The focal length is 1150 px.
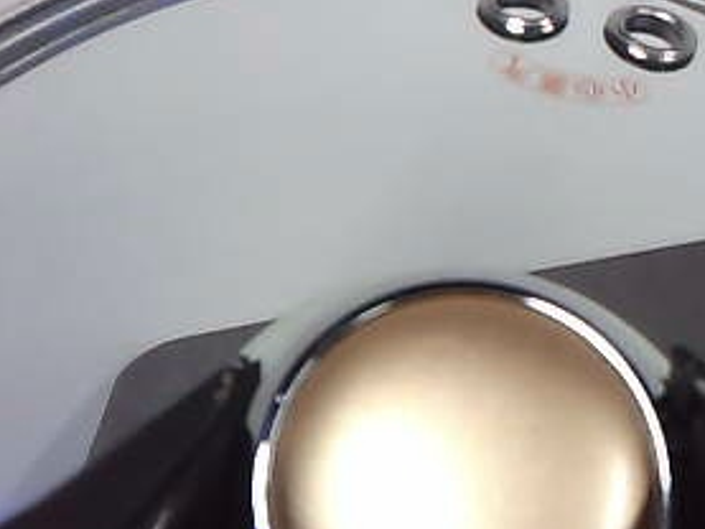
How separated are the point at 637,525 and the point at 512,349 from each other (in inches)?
0.73

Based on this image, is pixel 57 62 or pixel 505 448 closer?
pixel 505 448

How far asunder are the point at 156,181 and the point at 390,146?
0.040 metres

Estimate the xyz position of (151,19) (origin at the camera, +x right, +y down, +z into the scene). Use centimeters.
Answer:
(-3.5, -4.2, 20.1)

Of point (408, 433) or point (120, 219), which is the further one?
point (120, 219)

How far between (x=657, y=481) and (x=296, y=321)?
4.0cm

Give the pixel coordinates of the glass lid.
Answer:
(138, 207)

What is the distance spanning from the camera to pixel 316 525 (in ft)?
0.332

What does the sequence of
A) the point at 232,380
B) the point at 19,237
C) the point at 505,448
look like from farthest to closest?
the point at 19,237, the point at 232,380, the point at 505,448

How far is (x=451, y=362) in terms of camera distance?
0.347ft

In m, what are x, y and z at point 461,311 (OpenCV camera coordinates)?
(0.010, 0.004, 0.108)

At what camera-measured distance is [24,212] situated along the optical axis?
197mm

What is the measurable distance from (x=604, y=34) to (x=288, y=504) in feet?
0.404

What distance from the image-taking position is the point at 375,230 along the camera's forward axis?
200mm

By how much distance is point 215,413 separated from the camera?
0.381 feet

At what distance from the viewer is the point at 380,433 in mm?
104

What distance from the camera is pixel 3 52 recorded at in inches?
7.80

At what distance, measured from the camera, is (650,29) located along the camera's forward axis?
0.197 m
